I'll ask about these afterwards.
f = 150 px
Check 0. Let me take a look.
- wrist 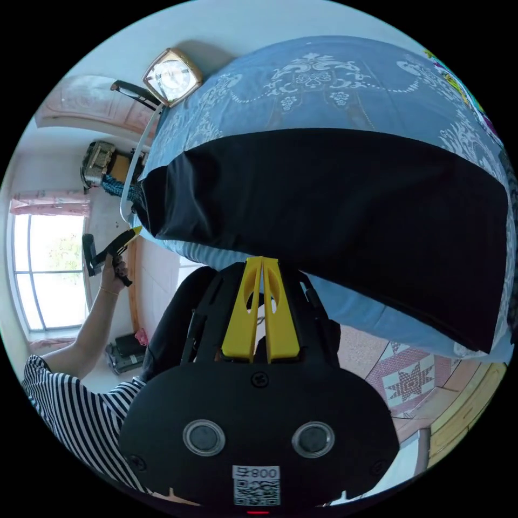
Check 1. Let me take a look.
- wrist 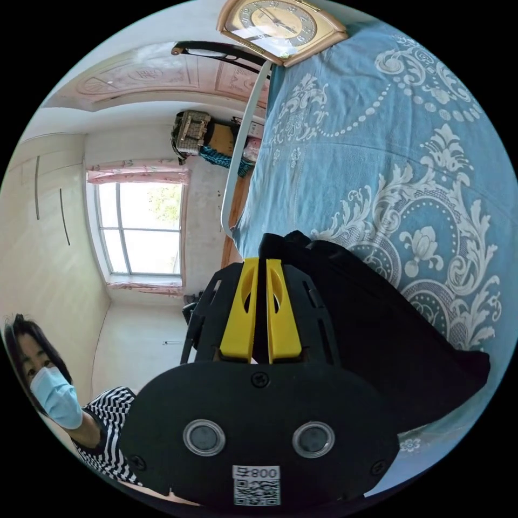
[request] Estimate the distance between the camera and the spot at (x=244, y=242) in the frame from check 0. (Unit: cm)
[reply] 24.6 cm.
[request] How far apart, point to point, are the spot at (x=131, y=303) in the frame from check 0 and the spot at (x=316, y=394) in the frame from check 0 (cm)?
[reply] 388.9 cm.
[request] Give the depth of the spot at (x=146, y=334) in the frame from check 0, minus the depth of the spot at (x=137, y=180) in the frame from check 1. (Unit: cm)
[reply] 58.1 cm.
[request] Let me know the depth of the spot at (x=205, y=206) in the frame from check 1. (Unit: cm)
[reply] 267.6 cm.
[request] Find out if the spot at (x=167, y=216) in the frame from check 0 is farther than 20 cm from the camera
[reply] Yes.
